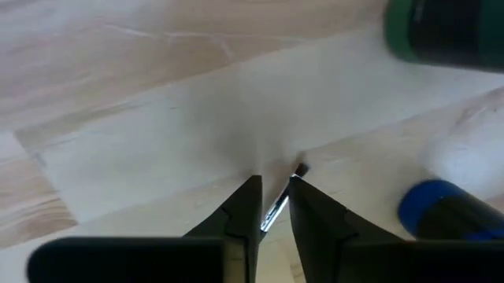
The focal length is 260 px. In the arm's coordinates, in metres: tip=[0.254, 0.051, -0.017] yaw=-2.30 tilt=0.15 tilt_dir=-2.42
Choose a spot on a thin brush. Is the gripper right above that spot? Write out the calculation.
Thin brush: at (275, 211)
Spot straight below the gripper: (275, 183)
Error right in the picture ≈ 0.001 m
Error up in the picture ≈ -0.015 m
Picture right, in the arm's axes = (cos(yaw), sin(yaw)) = (cos(-2.30), sin(-2.30)) = (-0.666, -0.746)
Picture up, in the arm's axes = (-sin(yaw), cos(yaw)) = (0.746, -0.666)
Move = error right × picture right + error up × picture up = 0.001 × (-0.666, -0.746) + (-0.015) × (0.746, -0.666) = (-0.012, 0.009) m
Goal = tip + move = (0.254, 0.051) + (-0.012, 0.009) = (0.242, 0.060) m
Distance to move = √((-0.012)² + 0.009²) = 0.015 m
Lined up (within 0.02 m)? 0.015 < 0.02, so yes
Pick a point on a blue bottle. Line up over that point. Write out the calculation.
Blue bottle: at (441, 211)
Spot straight below the gripper: (275, 183)
Error right in the picture ≈ 0.074 m
Error up in the picture ≈ -0.014 m
Picture right, in the arm's axes = (cos(yaw), sin(yaw)) = (cos(-2.30), sin(-2.30)) = (-0.666, -0.746)
Picture up, in the arm's axes = (-sin(yaw), cos(yaw)) = (0.746, -0.666)
Move = error right × picture right + error up × picture up = 0.074 × (-0.666, -0.746) + (-0.014) × (0.746, -0.666) = (-0.060, -0.046) m
Goal = tip + move = (0.254, 0.051) + (-0.060, -0.046) = (0.194, 0.005) m
Distance to move = √((-0.060)² + (-0.046)²) = 0.076 m
Lined up to begin with (within 0.02 m)? 0.076 ≥ 0.02, so no
